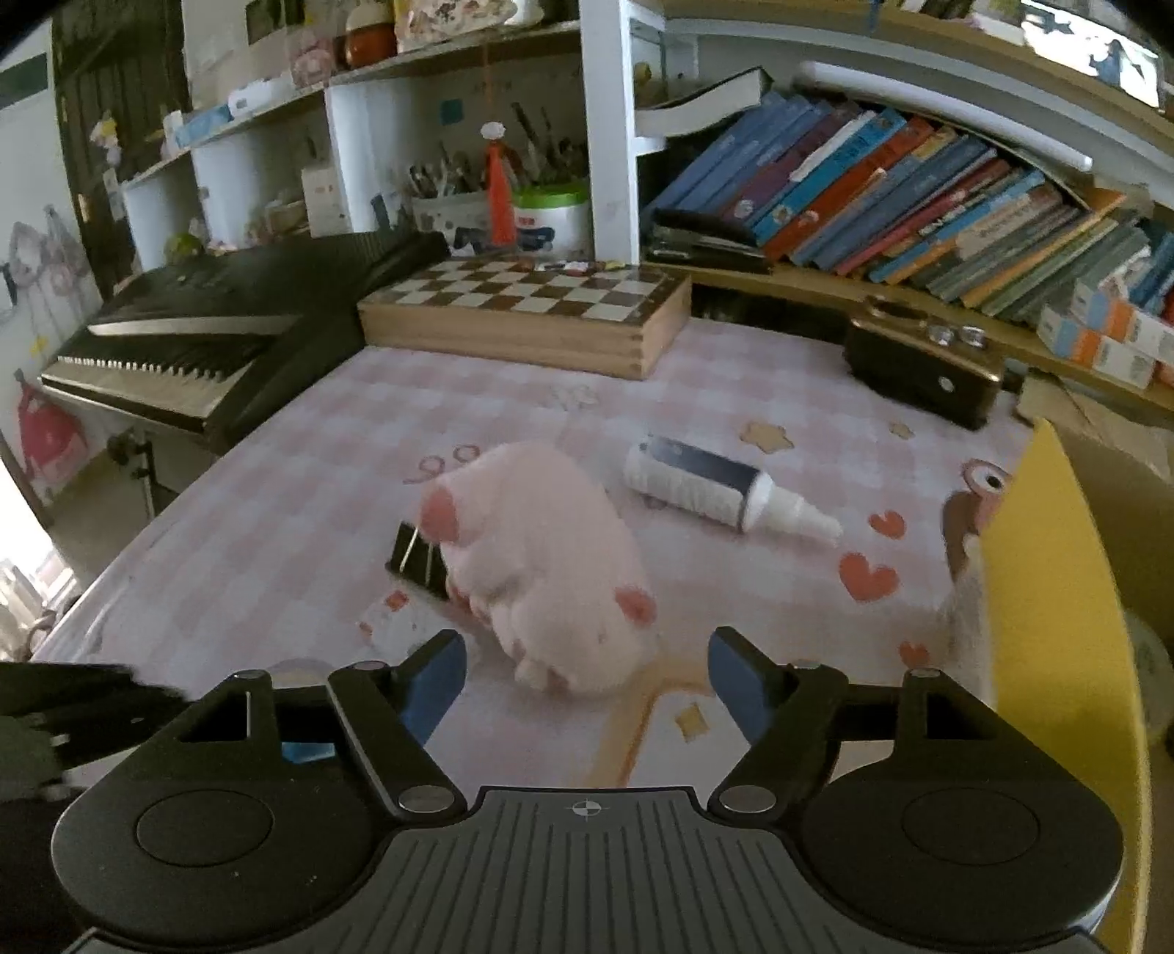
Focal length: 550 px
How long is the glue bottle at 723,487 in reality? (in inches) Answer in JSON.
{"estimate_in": 5}
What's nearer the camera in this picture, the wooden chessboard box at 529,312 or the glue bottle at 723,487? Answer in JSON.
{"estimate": "glue bottle"}
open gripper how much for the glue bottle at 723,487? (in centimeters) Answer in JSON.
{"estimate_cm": 3}
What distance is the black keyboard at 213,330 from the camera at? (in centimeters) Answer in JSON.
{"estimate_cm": 53}
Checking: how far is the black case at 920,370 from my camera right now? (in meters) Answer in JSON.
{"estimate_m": 0.35}
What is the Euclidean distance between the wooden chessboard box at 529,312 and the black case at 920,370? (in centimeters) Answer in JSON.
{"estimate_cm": 31}
